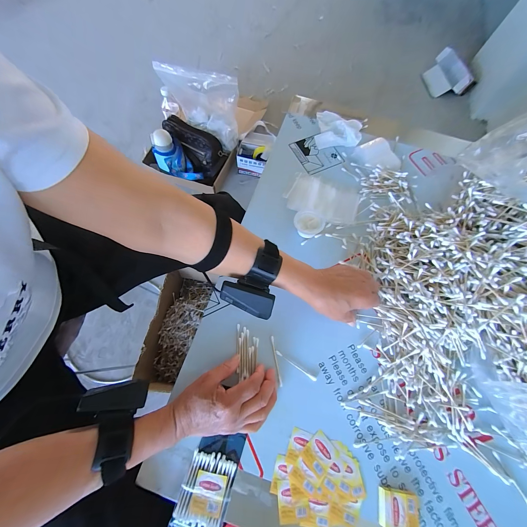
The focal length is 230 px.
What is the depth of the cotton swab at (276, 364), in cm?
36.1
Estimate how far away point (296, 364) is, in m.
0.359
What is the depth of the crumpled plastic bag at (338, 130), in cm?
50.9
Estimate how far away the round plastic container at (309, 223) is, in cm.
43.0
